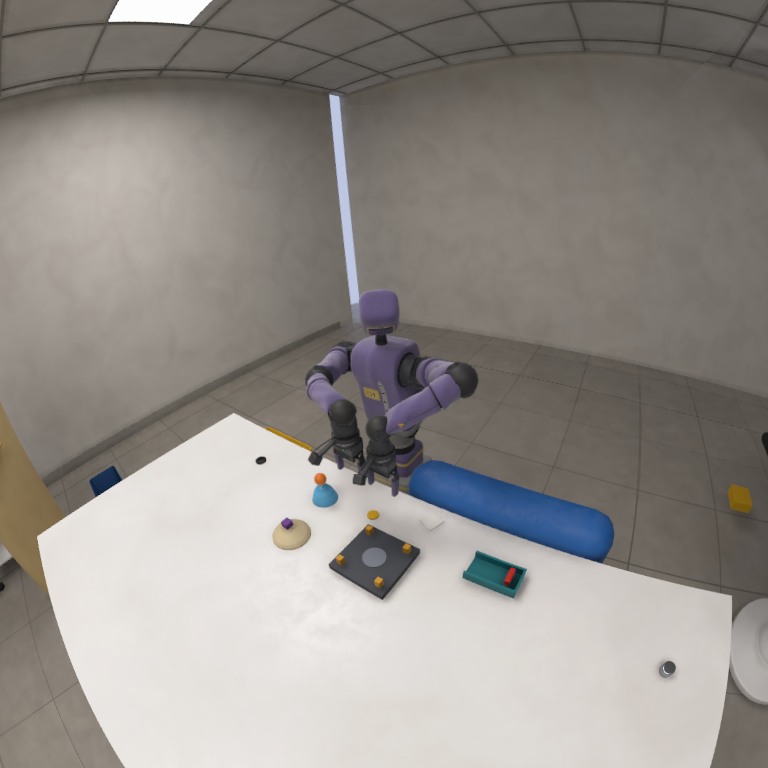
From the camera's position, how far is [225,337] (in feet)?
11.680

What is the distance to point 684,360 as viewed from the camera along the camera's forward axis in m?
2.861

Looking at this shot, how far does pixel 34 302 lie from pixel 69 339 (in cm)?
47.3

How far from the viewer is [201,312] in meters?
3.253

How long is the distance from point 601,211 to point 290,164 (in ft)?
11.579

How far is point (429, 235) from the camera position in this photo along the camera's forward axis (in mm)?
4130

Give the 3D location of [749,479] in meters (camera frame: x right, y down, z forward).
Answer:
(2.642, 0.690, 1.523)

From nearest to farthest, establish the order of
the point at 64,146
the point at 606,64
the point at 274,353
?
the point at 64,146 < the point at 606,64 < the point at 274,353

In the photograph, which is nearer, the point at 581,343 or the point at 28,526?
the point at 28,526

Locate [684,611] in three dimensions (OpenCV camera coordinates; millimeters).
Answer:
(694, 525, 488)

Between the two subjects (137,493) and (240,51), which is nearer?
(137,493)

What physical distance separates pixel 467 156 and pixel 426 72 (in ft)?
4.122

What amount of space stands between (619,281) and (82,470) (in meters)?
5.522

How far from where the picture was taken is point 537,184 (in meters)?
3.101

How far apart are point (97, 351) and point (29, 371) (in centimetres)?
68.8

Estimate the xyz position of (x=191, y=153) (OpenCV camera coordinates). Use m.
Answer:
(-1.893, -2.267, 2.625)

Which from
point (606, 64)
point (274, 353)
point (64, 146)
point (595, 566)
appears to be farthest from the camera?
point (274, 353)

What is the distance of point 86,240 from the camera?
6.872 ft

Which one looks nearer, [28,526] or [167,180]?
[28,526]

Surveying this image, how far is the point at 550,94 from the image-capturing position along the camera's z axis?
251.0 centimetres

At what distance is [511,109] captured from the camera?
111.36 inches

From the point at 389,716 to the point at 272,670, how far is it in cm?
25.5

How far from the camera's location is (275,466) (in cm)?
115.4
